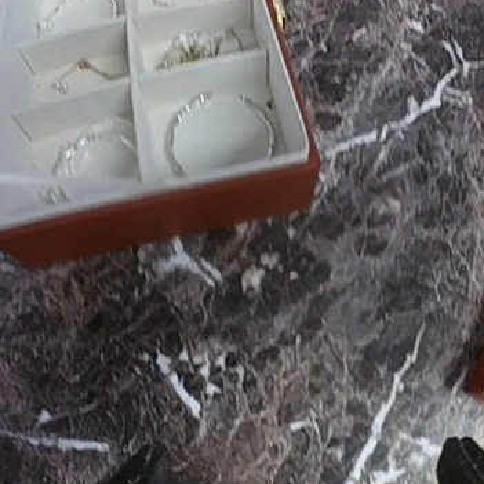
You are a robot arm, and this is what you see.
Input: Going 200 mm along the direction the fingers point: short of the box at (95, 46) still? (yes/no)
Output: yes
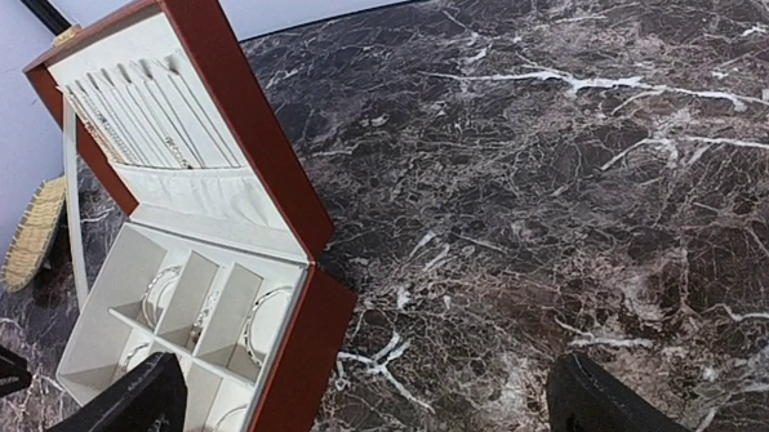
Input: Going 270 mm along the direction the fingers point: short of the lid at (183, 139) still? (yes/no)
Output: no
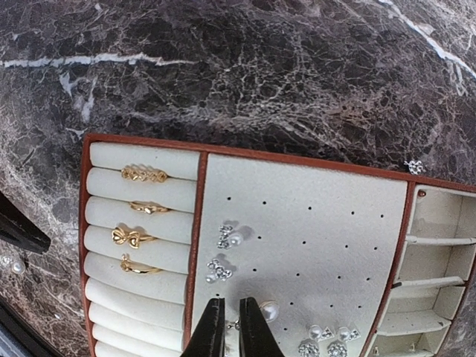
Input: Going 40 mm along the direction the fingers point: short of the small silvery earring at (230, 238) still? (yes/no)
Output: no
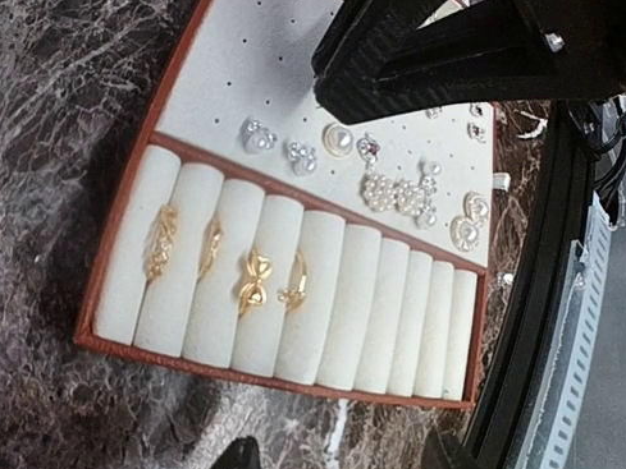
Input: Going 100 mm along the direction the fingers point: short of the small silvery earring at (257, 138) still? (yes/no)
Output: no
